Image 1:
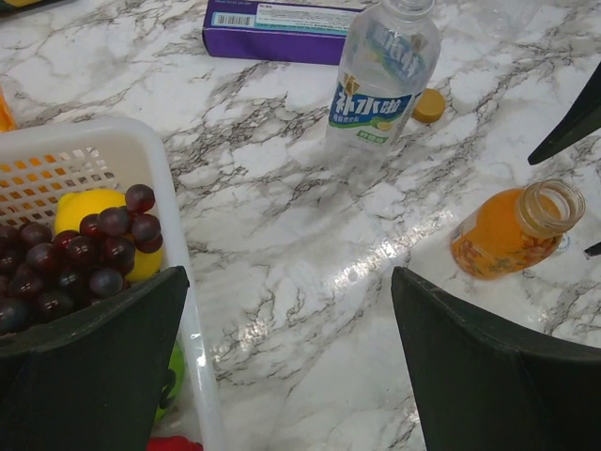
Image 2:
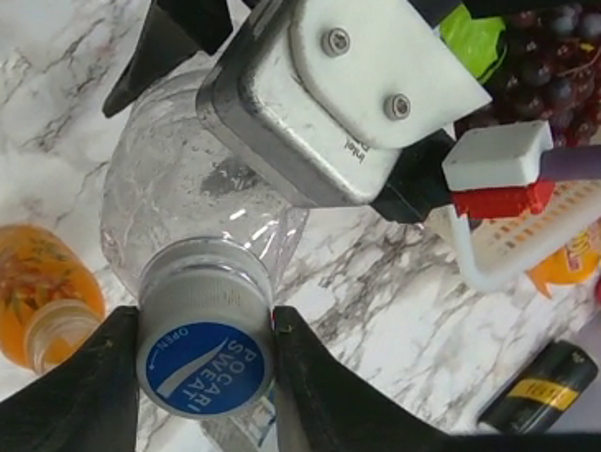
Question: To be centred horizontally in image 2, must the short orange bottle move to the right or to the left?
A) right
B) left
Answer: A

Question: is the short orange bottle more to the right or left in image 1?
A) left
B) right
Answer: B

